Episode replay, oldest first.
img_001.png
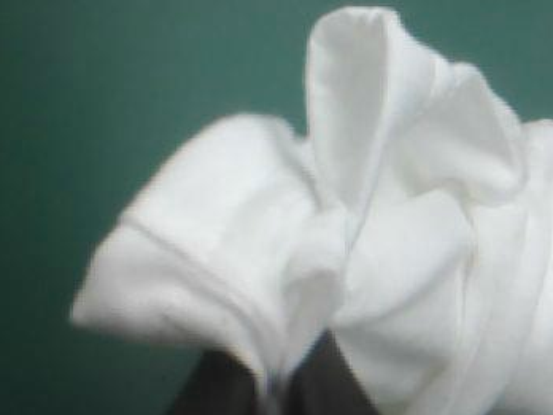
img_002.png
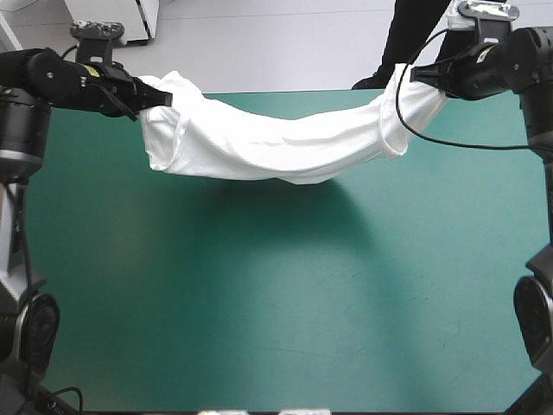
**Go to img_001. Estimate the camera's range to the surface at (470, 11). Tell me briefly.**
517 millimetres from the camera.

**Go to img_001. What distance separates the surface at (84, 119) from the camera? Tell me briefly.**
About 465 millimetres.

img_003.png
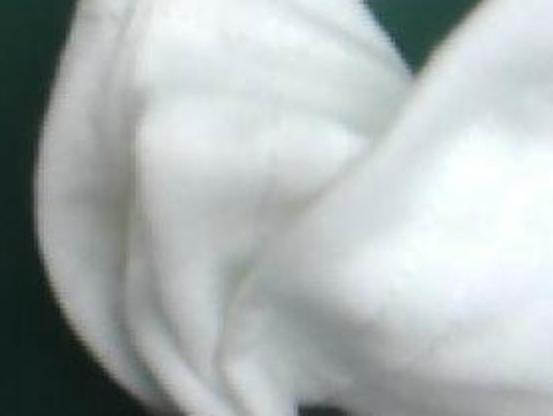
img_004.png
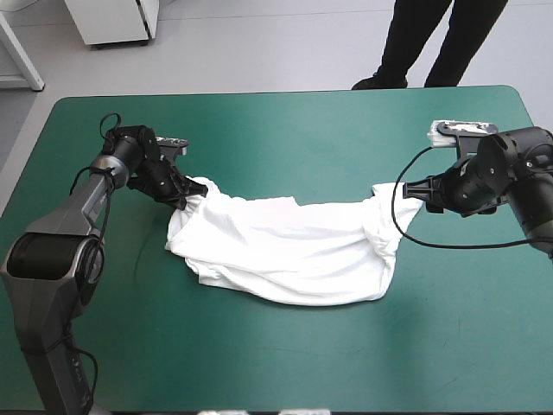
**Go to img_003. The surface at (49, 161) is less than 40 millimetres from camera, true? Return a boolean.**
false

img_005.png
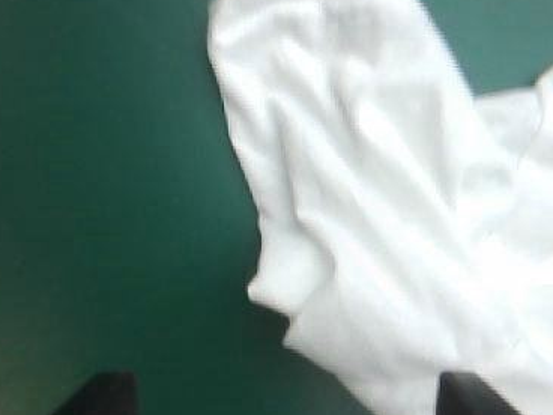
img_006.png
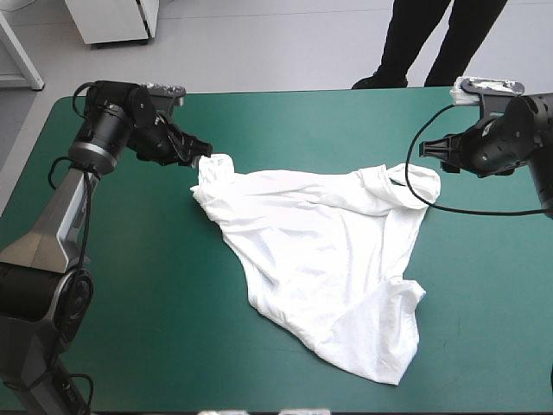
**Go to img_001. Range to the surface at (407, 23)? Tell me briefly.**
Maybe 509 millimetres.

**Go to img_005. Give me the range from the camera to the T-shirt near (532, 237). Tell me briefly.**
The camera is 270 millimetres from the T-shirt near (532, 237).

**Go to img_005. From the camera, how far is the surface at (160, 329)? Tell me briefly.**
The camera is 270 millimetres from the surface at (160, 329).

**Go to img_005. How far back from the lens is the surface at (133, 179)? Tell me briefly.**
272 millimetres from the camera.

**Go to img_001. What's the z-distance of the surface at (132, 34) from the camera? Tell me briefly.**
I'd estimate 488 millimetres.

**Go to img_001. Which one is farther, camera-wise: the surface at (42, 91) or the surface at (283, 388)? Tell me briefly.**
The surface at (42, 91) is further away.

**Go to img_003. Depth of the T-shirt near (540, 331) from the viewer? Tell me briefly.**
109 millimetres, roughly.

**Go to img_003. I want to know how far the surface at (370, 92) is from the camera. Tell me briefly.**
Roughly 108 millimetres.

